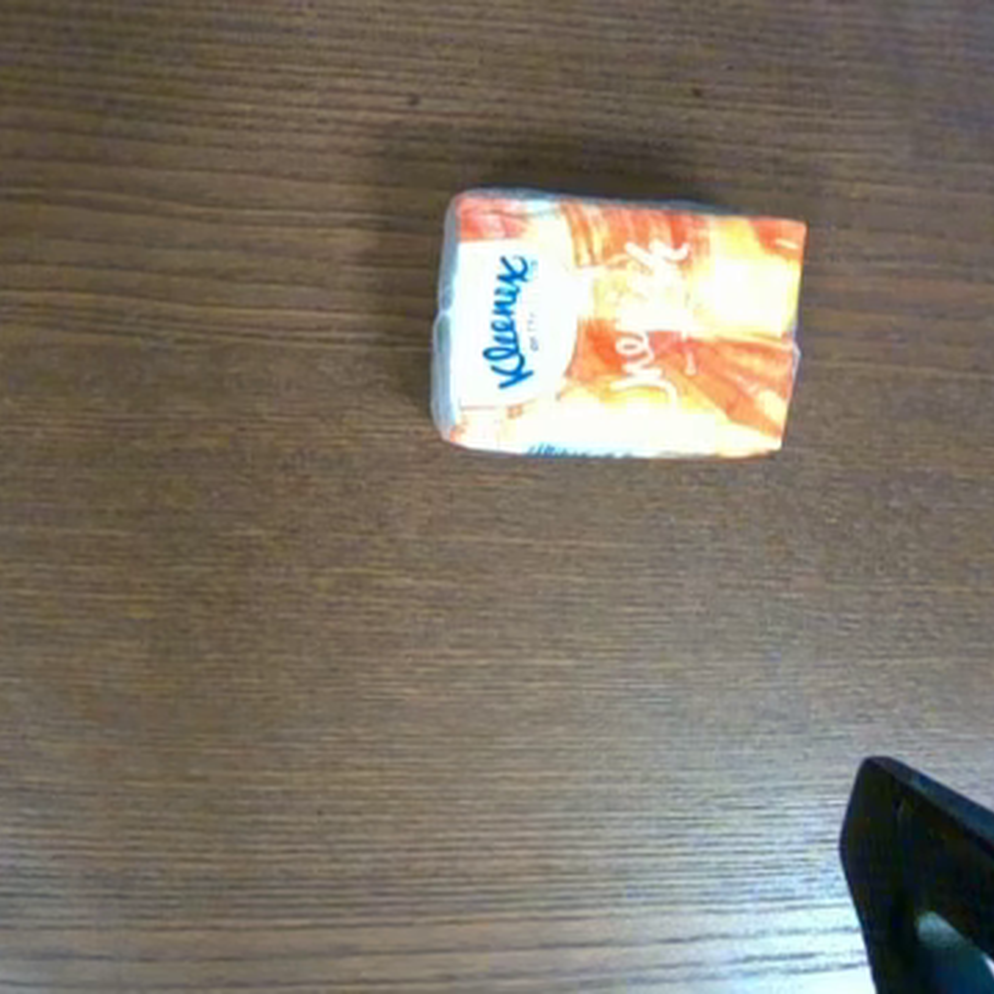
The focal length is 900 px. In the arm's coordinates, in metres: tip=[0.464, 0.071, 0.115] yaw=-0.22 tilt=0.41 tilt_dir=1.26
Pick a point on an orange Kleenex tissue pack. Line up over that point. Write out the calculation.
Orange Kleenex tissue pack: pixel (617, 349)
Spot straight below the gripper: (383, 612)
Offset right in the picture ≈ 0.048 m
Offset up in the picture ≈ 0.061 m
Picture right, in the arm's axes = (cos(yaw), sin(yaw)) = (cos(-0.22), sin(-0.22)) = (0.976, -0.218)
Picture up, in the arm's axes = (-sin(yaw), cos(yaw)) = (0.218, 0.976)
Move = offset right * picture right + offset up * picture up = 0.048 * (0.976, -0.218) + 0.061 * (0.218, 0.976) = (0.060, 0.049) m
Target = tip + move = (0.464, 0.071) + (0.060, 0.049) = (0.524, 0.120) m
Distance to move = sqrt(0.060^2 + 0.049^2) = 0.077 m
Already lined up (within 0.02 m)? 0.077 >= 0.02, so no
